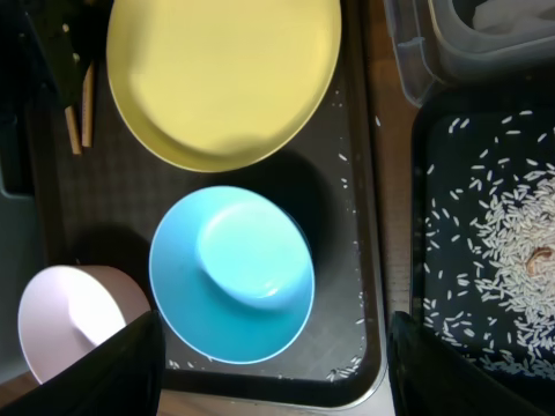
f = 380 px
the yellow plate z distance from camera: 27.9 centimetres.
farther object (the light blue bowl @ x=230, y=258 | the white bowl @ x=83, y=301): The white bowl.
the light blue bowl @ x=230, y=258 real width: 12.0 centimetres.
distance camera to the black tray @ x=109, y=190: 33.0 centimetres.
